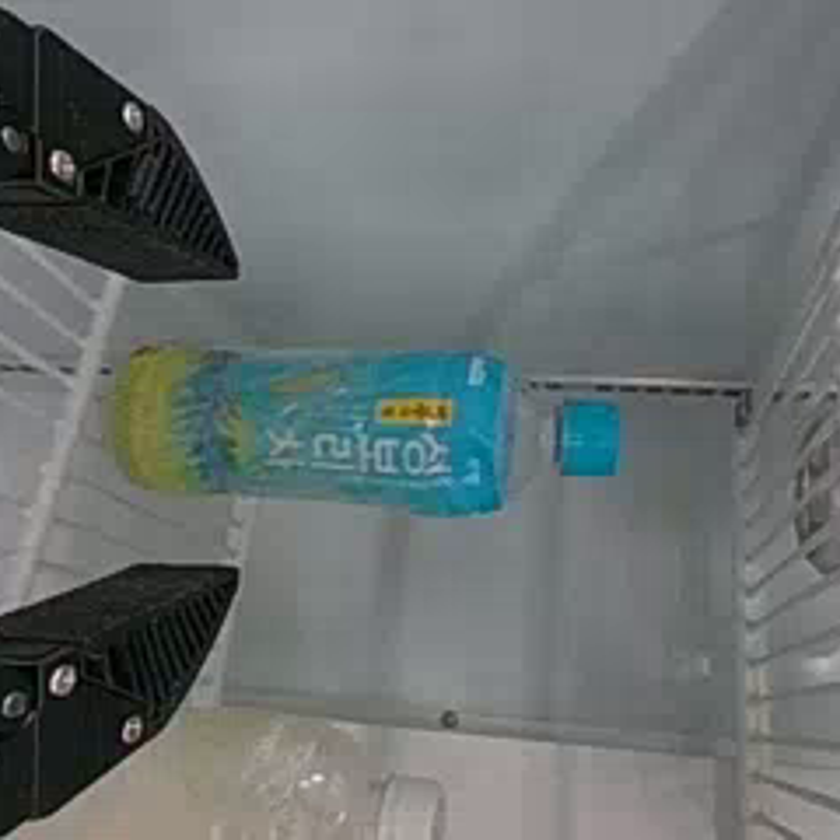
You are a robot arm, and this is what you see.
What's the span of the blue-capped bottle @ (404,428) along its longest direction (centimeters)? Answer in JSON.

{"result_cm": 19.6}

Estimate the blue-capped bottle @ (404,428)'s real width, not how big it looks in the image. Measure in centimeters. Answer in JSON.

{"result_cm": 5.7}

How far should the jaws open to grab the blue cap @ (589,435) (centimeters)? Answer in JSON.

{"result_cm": 2.2}

